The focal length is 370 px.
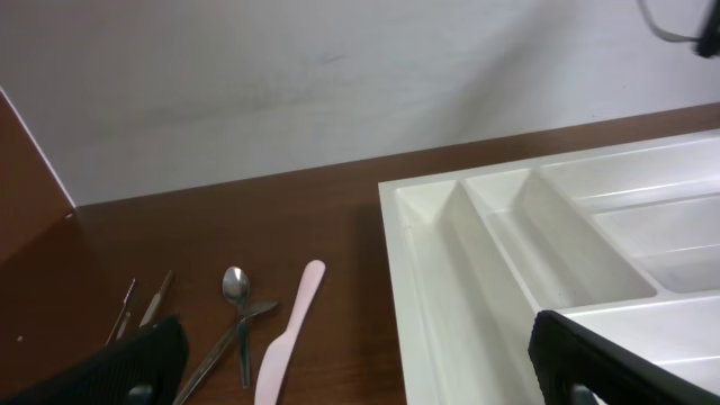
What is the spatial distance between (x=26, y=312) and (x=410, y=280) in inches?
17.33

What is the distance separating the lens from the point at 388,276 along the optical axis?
0.37 meters

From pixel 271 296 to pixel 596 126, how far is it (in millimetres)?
561

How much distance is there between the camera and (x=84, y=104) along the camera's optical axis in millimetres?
578

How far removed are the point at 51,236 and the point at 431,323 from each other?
609mm

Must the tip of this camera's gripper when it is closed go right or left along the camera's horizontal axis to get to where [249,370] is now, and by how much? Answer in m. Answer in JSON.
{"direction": "left", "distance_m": 0.091}

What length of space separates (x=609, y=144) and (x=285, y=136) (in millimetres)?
491

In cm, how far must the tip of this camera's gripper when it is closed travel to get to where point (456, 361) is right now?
21.7

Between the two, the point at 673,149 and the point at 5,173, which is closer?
the point at 673,149

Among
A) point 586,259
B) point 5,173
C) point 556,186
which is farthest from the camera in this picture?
point 5,173

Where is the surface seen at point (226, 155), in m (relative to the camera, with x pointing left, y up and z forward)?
(0.227, 0.080, 0.612)

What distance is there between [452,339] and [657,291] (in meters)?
0.14

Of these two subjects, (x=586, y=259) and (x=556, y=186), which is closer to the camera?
(x=586, y=259)

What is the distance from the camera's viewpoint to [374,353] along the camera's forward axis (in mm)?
292

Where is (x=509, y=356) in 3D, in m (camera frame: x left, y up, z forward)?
(-0.111, -0.116, 0.275)

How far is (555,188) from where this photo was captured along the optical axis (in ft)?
1.25

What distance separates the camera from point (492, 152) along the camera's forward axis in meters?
0.57

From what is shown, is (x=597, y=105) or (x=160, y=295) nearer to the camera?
(x=160, y=295)

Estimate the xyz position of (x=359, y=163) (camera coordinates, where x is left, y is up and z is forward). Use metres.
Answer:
(0.004, 0.066, 0.609)

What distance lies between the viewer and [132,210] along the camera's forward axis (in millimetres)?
600

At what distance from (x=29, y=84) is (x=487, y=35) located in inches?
28.13

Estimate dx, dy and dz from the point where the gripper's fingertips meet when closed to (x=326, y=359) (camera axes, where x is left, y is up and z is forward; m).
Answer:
(0.028, -0.093, 0.200)

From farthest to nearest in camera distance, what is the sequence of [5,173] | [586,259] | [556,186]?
[5,173] → [556,186] → [586,259]

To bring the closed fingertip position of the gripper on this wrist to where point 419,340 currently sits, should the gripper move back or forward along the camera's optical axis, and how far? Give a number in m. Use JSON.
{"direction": "forward", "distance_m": 0.150}

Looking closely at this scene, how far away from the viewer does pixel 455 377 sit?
0.27m

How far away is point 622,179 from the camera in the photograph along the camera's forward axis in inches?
16.10

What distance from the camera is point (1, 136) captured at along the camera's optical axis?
565mm
